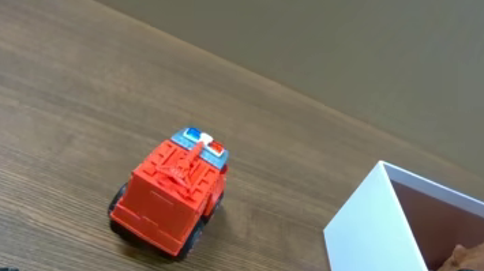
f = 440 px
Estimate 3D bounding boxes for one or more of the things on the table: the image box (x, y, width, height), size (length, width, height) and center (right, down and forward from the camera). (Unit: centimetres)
red toy truck: [108, 127, 121, 132]; [6.4, 5.7, 6.9]; [-4.8, 4.6, 30.5] cm

